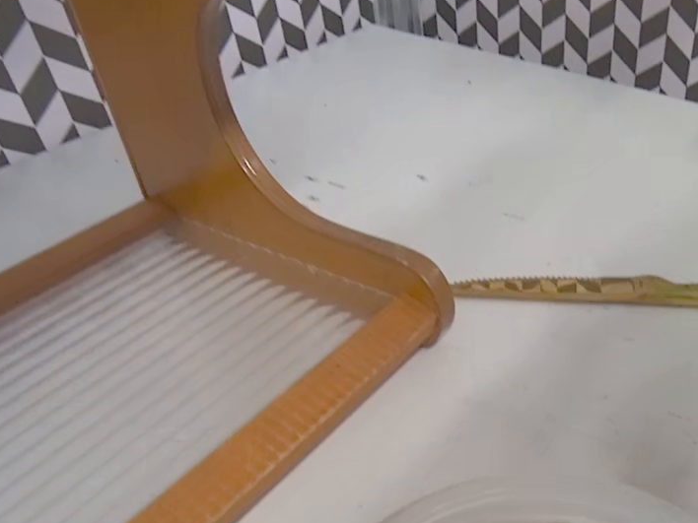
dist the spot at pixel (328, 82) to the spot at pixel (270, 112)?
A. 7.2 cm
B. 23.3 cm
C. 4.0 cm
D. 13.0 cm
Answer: A
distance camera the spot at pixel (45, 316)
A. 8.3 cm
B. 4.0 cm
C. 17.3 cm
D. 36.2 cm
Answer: D
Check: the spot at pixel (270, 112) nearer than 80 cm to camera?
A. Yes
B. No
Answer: A
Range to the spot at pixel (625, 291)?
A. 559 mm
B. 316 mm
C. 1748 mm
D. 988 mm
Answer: B
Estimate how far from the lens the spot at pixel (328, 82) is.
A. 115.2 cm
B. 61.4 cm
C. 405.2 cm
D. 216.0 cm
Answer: B
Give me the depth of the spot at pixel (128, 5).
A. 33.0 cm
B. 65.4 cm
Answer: A
